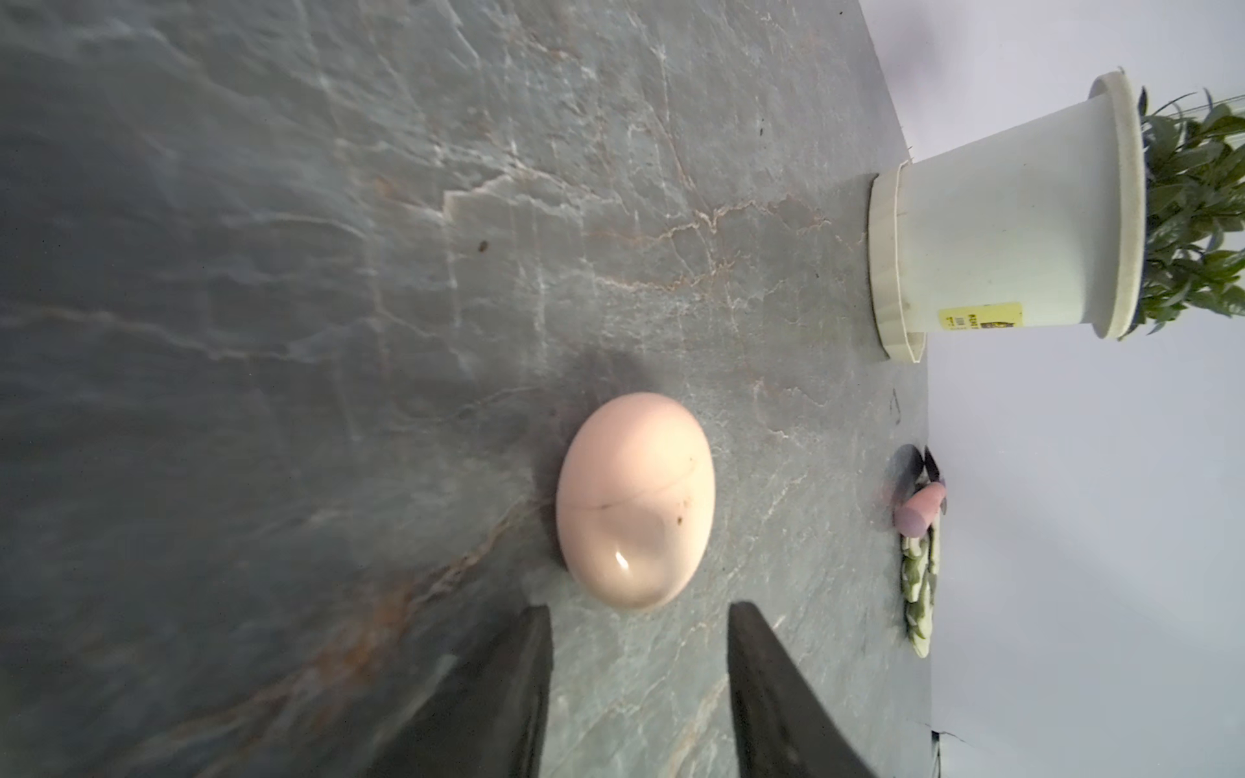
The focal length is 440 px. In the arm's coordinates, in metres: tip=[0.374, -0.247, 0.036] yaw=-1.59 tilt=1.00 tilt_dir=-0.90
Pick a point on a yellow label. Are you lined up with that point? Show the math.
Yellow label: at (979, 317)
Going straight down, the gripper lands at: (601, 620)
Error right in the image ≈ 0.352 m
Error up in the image ≈ 0.120 m
Image right, in the arm's axes = (cos(yaw), sin(yaw)) = (cos(-1.59), sin(-1.59)) = (-0.019, -1.000)
Image up, in the arm's axes = (-sin(yaw), cos(yaw)) = (1.000, -0.019)
Move = error right * image right + error up * image up = 0.352 * (-0.019, -1.000) + 0.120 * (1.000, -0.019) = (0.113, -0.354) m
Goal = tip + move = (0.374, -0.247) + (0.113, -0.354) = (0.487, -0.601) m
Distance to move = sqrt(0.113^2 + (-0.354)^2) = 0.372 m
Lined up (within 0.02 m)? 0.372 >= 0.02, so no
